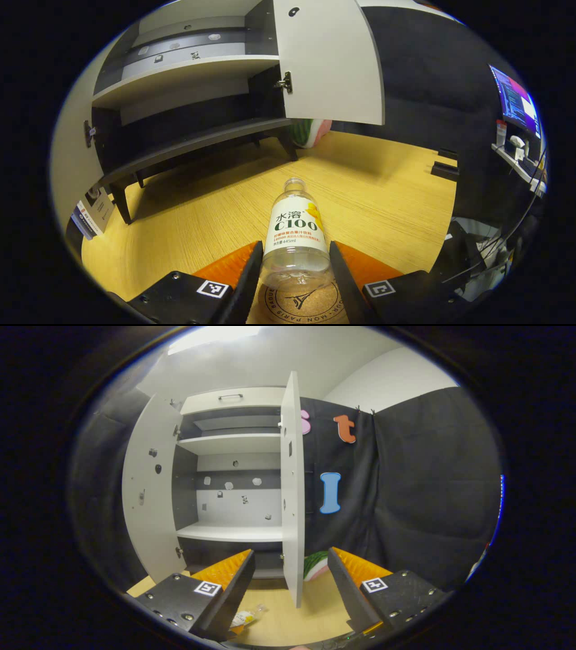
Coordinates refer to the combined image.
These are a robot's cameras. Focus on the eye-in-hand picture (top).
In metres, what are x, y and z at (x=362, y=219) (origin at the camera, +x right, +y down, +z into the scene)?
(0.106, 0.090, 0.207)

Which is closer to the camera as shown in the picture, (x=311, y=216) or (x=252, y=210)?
(x=311, y=216)

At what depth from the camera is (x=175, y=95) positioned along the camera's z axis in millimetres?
421

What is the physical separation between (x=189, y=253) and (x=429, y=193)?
1.377ft

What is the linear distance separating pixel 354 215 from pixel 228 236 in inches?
7.38

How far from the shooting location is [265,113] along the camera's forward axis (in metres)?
0.527

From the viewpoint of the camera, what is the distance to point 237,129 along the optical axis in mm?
337

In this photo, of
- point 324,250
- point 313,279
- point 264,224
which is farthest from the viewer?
point 264,224

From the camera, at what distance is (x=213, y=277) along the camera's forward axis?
0.071 meters

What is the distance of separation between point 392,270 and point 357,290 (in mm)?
32

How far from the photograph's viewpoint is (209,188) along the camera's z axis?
1.168 feet

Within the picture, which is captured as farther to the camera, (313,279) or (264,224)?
(264,224)

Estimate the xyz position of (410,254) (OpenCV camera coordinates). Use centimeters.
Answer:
(14.1, 12.0, 12.7)

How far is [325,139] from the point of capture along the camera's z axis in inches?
24.98

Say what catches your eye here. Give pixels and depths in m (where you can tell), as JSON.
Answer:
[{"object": "table", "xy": [198, 228], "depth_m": 0.223}, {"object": "coaster", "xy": [302, 309]}]

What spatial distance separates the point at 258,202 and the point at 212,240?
4.49 inches

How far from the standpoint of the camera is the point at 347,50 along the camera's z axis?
0.691 ft

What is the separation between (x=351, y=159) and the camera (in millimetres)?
421
